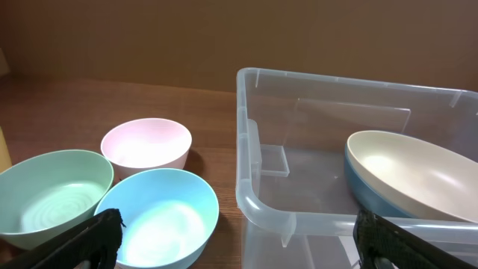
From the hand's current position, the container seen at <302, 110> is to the right.
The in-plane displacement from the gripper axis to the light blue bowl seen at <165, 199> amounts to 3.6 inches to the left and 5.1 inches down.
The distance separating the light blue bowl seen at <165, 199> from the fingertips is 8.9 inches.
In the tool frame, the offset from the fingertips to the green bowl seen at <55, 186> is 9.0 inches to the left, 4.6 inches down and 6.6 inches forward.
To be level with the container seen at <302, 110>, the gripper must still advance 11.7 inches.
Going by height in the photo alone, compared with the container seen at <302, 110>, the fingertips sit lower.
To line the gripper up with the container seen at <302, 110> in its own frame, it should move 4.0 inches to the right and 2.6 inches down.
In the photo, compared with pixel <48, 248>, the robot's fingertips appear higher.
